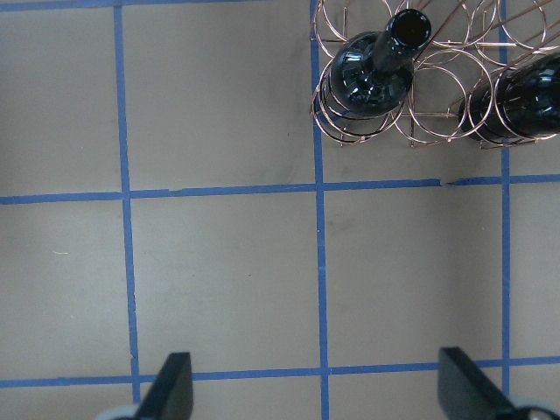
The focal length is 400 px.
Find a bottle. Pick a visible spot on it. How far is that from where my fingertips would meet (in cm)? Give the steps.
Where the fingertips would meet: pixel (312, 359), depth: about 16.0 cm
Bottle: pixel (370, 78), depth: about 32.4 cm
Forward = object depth - fingertip depth = 32.4 - 16.0 = 16.4 cm
Right of the fingertips: about 5.7 cm
Down from the fingertips: about -16.3 cm
Total distance = sqrt(forward^2 + right^2 + down^2) = sqrt(16.4^2 + 5.7^2 + (-16.3)^2) = 23.8 cm
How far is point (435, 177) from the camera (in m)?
0.512
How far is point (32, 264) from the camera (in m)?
0.512
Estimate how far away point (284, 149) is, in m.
0.508
